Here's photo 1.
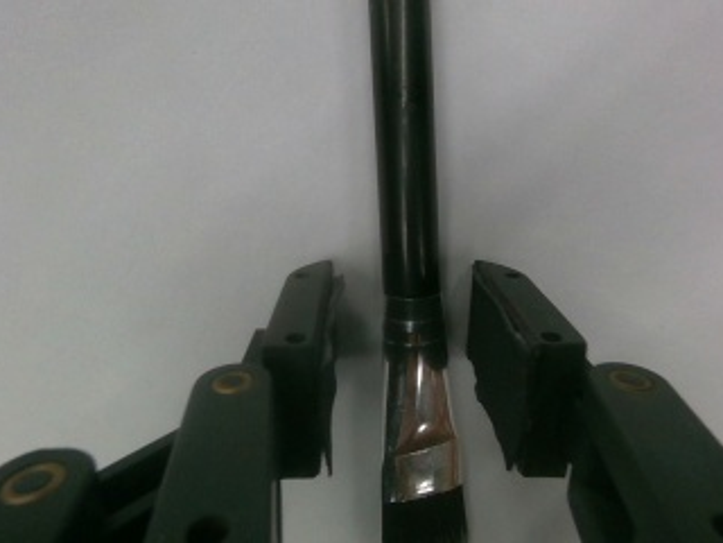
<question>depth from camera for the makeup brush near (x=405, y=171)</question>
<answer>0.08 metres.</answer>
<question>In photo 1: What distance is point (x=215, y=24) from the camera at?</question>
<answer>0.10 metres.</answer>
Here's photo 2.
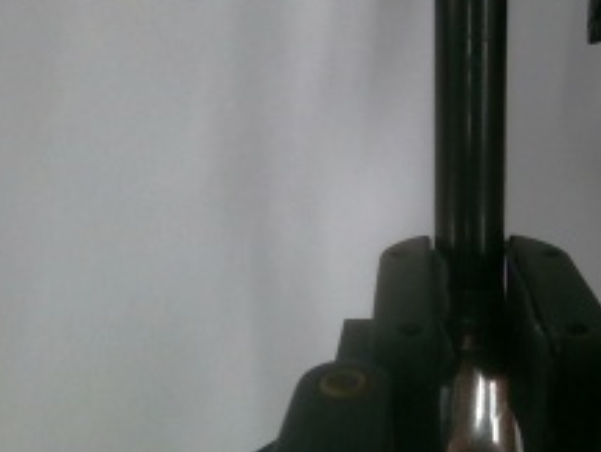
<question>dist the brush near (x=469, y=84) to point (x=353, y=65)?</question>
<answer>0.10 metres.</answer>
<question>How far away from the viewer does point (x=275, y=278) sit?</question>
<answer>0.17 metres.</answer>
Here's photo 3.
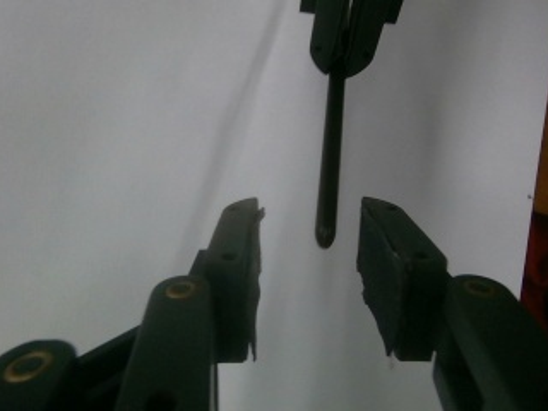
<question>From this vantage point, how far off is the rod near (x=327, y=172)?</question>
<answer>0.11 metres.</answer>
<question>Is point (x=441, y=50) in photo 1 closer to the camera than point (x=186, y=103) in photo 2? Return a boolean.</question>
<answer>True</answer>
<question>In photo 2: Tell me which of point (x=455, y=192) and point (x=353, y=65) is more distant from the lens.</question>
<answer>Point (x=353, y=65).</answer>
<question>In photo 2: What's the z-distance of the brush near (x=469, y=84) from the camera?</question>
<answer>0.08 metres.</answer>
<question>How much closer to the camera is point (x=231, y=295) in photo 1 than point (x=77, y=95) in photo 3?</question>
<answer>0.07 metres.</answer>
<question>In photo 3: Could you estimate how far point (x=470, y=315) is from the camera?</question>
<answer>0.06 metres.</answer>
